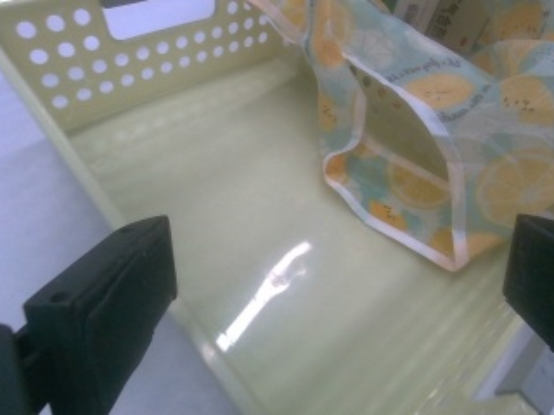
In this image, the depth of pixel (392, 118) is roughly 26.7 centimetres.
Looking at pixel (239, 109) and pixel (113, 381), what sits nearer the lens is pixel (113, 381).
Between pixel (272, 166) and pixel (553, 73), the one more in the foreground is pixel (553, 73).
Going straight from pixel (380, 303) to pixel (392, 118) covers 13.4 centimetres.
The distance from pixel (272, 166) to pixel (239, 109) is 6.3 centimetres.
